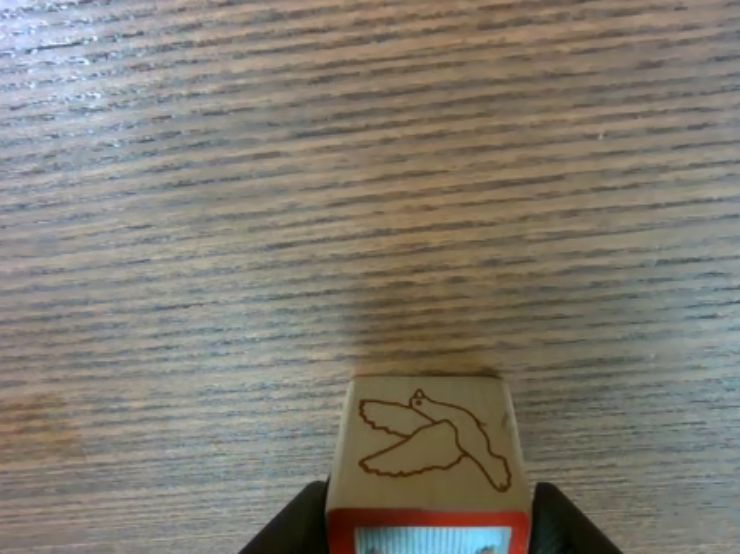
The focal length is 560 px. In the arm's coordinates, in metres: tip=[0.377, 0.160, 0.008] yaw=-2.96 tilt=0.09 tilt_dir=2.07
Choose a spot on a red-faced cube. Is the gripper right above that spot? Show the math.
Red-faced cube: at (425, 447)
Where the gripper would land: (432, 508)
Offset right in the image ≈ 0.000 m
Offset up in the image ≈ 0.014 m
Image right, in the arm's axes = (cos(yaw), sin(yaw)) = (cos(-2.96), sin(-2.96)) = (-0.984, -0.181)
Image up, in the arm's axes = (-sin(yaw), cos(yaw)) = (0.181, -0.984)
Move = offset right * image right + offset up * image up = 0.000 * (-0.984, -0.181) + 0.014 * (0.181, -0.984) = (0.003, -0.014) m
Goal = tip + move = (0.377, 0.160) + (0.003, -0.014) = (0.380, 0.146) m
Length of the move = sqrt(0.003^2 + (-0.014)^2) = 0.014 m
Lined up (within 0.02 m)? 0.014 < 0.02, so yes
